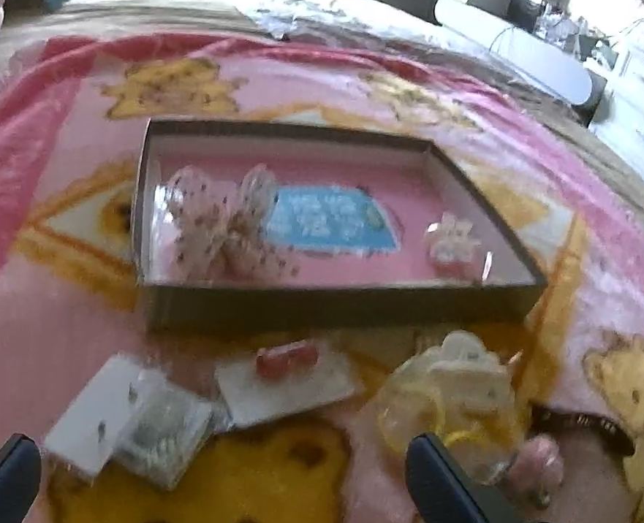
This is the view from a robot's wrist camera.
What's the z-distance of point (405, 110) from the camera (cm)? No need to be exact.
Somewhere near 64 centimeters.
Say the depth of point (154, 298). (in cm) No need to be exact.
Roughly 23 centimeters.
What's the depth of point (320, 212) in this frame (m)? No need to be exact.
Close to 0.37 meters.
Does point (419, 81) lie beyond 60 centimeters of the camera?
yes
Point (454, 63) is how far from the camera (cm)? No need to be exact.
Maybe 95 centimeters.
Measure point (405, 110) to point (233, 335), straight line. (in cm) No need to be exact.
Roughly 50 centimeters.
